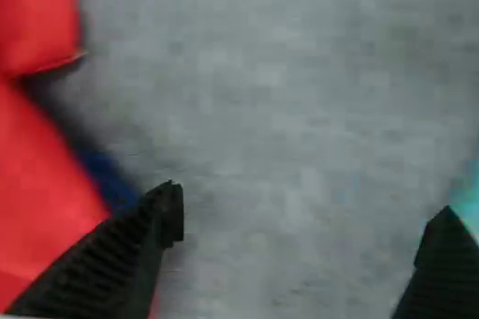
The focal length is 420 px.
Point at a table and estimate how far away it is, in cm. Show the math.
Position in the image: (286, 63)
Edges: (104, 144), (475, 144)
Apparent size = 475 - 104 = 371 px
Physical size ≈ 18.4 cm
Distance from the camera = focal length · physical size / apparent size = 420 · 18.4 / 371 = 20.8 cm
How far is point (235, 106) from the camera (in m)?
0.205
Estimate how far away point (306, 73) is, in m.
0.197
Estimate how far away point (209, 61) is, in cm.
19.8
